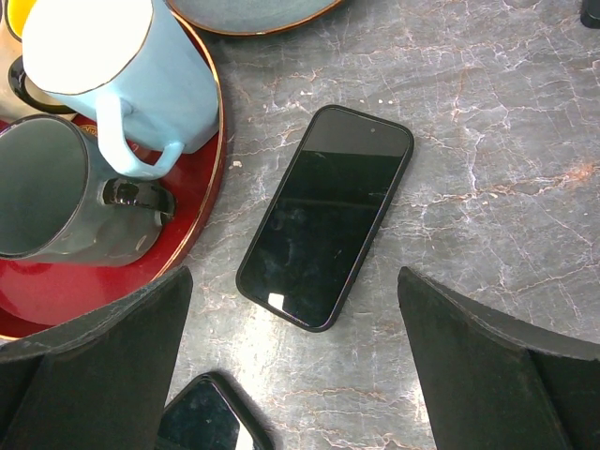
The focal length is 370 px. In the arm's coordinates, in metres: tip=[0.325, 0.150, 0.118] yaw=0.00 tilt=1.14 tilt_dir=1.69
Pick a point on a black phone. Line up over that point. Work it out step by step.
Black phone: pixel (328, 216)
Where the gripper would land: (331, 293)
Offset right in the picture ~ 0.000 m
Offset up in the picture ~ 0.052 m
Picture right, in the arm's axes = (cos(yaw), sin(yaw)) = (cos(0.00), sin(0.00)) = (1.000, 0.000)
Picture up, in the arm's axes = (-sin(yaw), cos(yaw)) = (0.000, 1.000)
Move = offset right * picture right + offset up * picture up = 0.000 * (1.000, 0.000) + 0.052 * (0.000, 1.000) = (0.000, 0.052) m
Goal = tip + move = (0.325, 0.150) + (0.000, 0.052) = (0.325, 0.202) m
Distance to move = sqrt(0.000**2 + 0.052**2) = 0.052 m
Lined up before the move (within 0.02 m)? 0.052 >= 0.02, so no
